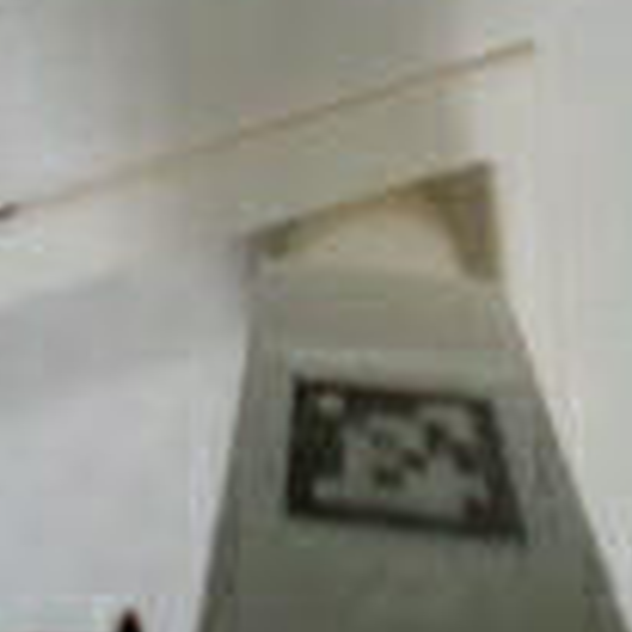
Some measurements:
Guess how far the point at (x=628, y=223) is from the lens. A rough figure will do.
12 centimeters.
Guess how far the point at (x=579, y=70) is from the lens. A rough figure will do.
12 centimeters.
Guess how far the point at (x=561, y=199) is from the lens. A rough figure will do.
12 centimeters.
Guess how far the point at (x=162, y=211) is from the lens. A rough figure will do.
13 centimeters.
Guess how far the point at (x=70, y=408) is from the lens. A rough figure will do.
16 centimeters.
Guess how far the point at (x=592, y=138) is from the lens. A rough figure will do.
12 centimeters.
